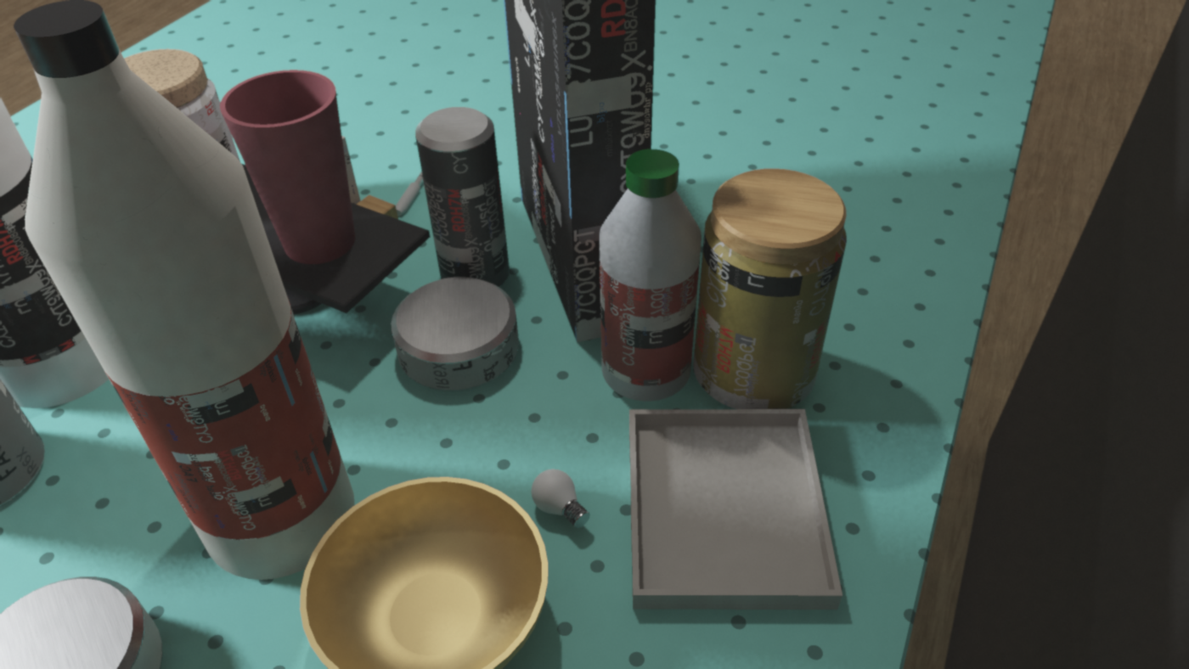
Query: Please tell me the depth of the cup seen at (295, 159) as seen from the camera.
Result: Estimated at 55 centimeters.
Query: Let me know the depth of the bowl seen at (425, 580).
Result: Roughly 51 centimeters.
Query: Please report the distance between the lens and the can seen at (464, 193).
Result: Estimated at 62 centimeters.
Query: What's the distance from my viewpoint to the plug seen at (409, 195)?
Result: Its depth is about 76 centimeters.
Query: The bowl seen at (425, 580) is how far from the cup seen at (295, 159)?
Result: ~26 centimeters
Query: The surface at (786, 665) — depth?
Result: I'd estimate 47 centimeters.
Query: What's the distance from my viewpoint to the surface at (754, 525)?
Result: It's roughly 53 centimeters from the lens.
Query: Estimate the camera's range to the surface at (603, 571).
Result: 51 centimeters, roughly.
